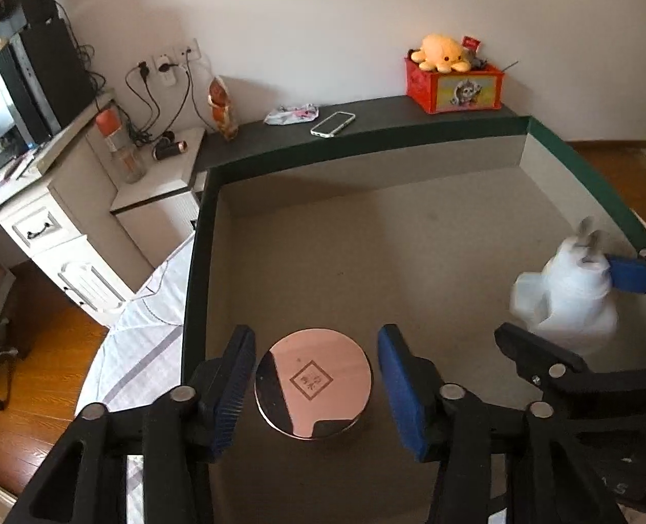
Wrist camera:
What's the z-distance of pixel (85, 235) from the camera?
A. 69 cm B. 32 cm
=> A
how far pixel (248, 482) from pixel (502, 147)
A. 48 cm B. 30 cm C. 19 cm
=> B
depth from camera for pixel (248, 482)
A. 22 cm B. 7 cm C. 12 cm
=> C
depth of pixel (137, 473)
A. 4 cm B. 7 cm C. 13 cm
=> C
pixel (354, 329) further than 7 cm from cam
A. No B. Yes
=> B
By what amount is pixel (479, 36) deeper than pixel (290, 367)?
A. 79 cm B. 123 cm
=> A
